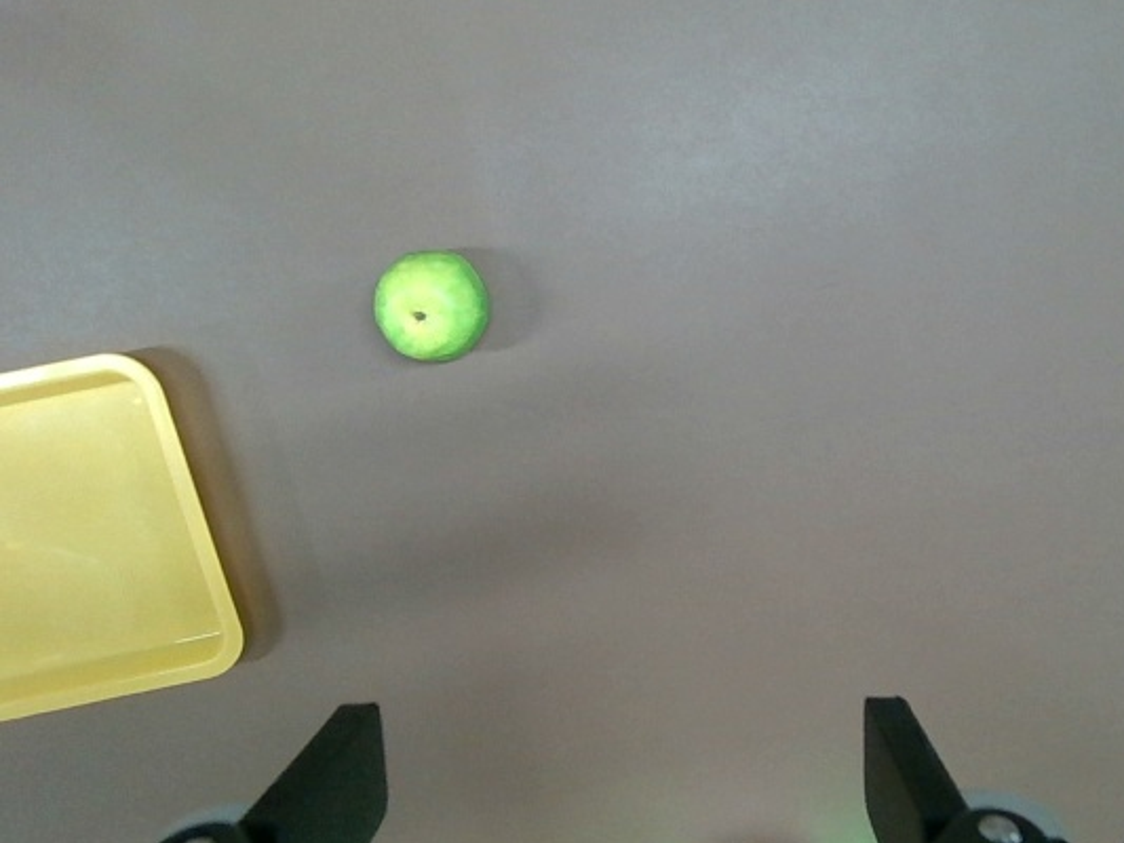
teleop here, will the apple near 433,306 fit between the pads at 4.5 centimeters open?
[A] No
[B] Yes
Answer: A
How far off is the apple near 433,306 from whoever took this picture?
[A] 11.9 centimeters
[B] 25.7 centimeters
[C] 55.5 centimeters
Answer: C
